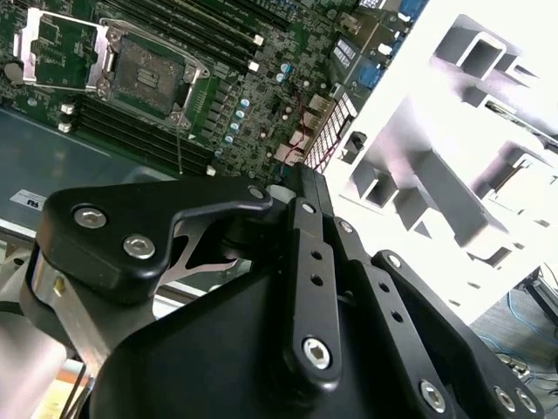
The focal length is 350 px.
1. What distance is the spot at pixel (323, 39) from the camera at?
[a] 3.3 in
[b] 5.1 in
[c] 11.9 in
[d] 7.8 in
c
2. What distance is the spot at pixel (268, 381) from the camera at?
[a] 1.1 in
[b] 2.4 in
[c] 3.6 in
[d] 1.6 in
b
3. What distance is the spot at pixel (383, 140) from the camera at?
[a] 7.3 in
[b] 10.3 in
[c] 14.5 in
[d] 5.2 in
c
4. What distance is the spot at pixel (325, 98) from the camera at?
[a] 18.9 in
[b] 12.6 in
b
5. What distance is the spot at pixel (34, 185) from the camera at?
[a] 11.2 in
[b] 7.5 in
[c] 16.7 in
a
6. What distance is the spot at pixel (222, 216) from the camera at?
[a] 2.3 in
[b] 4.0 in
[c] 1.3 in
b
